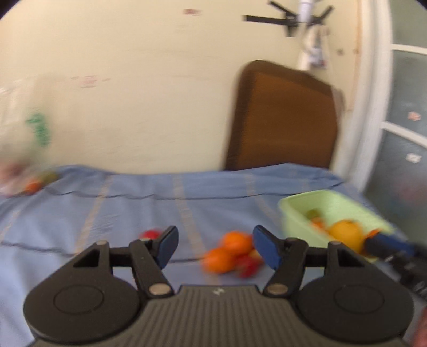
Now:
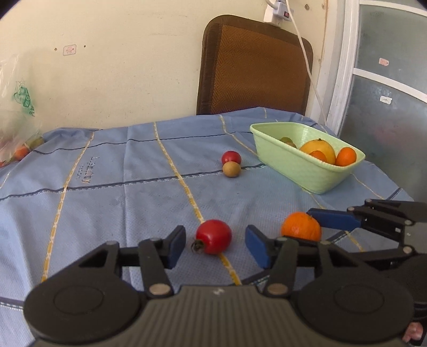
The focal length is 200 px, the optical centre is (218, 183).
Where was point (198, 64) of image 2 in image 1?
[228, 114]
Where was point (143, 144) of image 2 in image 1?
[163, 205]
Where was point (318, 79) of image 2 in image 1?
[347, 131]
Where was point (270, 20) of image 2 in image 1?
[304, 68]
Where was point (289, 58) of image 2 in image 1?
[321, 111]
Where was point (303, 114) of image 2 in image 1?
[329, 169]
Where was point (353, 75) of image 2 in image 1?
[382, 129]
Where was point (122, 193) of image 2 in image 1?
hidden
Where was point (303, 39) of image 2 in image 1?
[336, 88]
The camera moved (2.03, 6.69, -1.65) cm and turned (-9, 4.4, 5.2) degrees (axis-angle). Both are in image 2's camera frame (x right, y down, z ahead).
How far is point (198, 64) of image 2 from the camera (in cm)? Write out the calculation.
Match in image 1: (228, 114)
Lens distortion: too large to triangulate
Depth by eye ≈ 42.0 cm
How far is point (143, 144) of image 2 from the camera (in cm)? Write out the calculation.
Match in image 1: (163, 205)
Lens distortion: too large to triangulate
Depth by eye ≈ 34.6 cm
